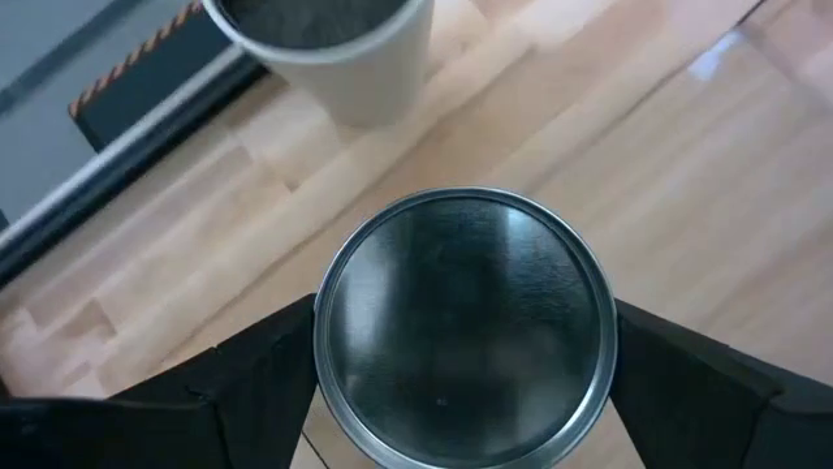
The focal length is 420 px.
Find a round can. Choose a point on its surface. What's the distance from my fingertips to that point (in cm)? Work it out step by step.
Where the fingertips would meet: at (459, 312), depth ≈ 11.0 cm
Round can: at (466, 308), depth ≈ 9.3 cm
Ahead = object depth − fingertip depth = 9.3 − 11.0 = -1.7 cm
Right of the fingertips ≈ 0.0 cm
Down from the fingertips ≈ -0.4 cm
Distance = √(ahead² + right² + down²) = √((-1.7)² + 0.0² + (-0.4)²) = 1.7 cm
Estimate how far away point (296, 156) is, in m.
0.34
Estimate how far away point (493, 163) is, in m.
0.33
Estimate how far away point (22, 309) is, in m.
0.35
